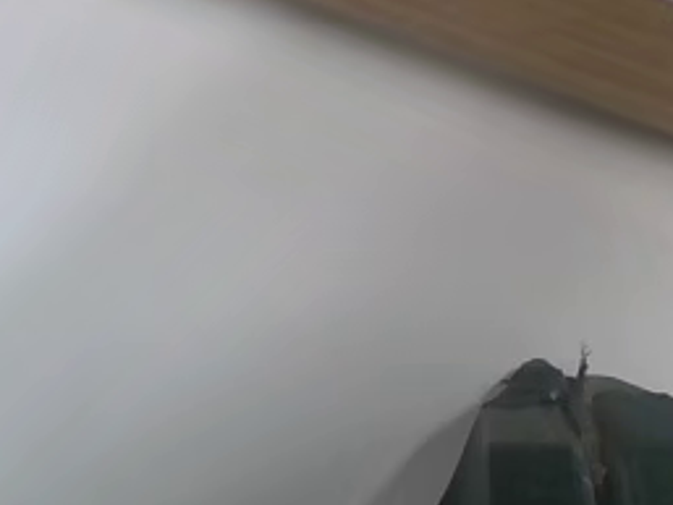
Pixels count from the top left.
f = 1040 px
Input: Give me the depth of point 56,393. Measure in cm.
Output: 10.0
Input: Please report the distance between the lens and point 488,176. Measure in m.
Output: 0.109
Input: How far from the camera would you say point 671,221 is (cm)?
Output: 10.8
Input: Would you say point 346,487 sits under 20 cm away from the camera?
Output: Yes.
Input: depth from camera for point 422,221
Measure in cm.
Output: 10.7
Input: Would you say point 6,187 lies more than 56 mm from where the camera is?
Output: Yes.
